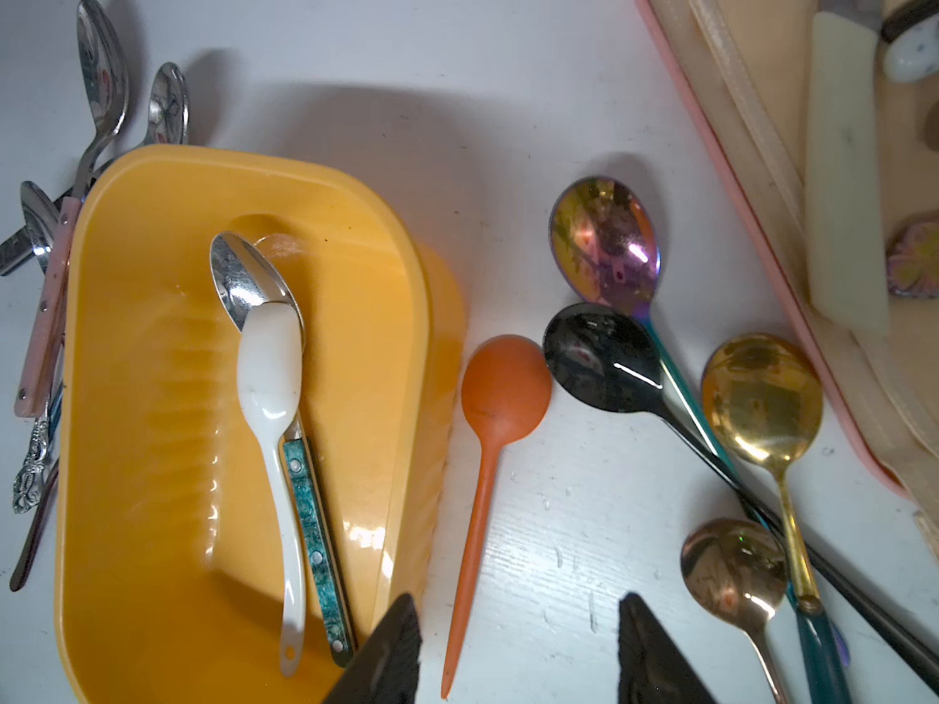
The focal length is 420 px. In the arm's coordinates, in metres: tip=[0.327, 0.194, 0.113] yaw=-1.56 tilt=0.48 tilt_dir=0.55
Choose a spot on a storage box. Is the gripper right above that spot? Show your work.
Storage box: at (104, 418)
Where the gripper would land: (568, 481)
Gap right in the picture: about -0.206 m
Gap up in the picture: about 0.024 m
Picture right, in the arm's axes = (cos(yaw), sin(yaw)) = (cos(-1.56), sin(-1.56)) = (0.011, -1.000)
Picture up, in the arm's axes = (-sin(yaw), cos(yaw)) = (1.000, 0.011)
Move = gap right * picture right + gap up * picture up = -0.206 * (0.011, -1.000) + 0.024 * (1.000, 0.011) = (0.022, 0.206) m
Goal = tip + move = (0.327, 0.194) + (0.022, 0.206) = (0.349, 0.400) m
Distance to move = sqrt(0.022^2 + 0.206^2) = 0.207 m
Lined up (within 0.02 m)? 0.207 >= 0.02, so no
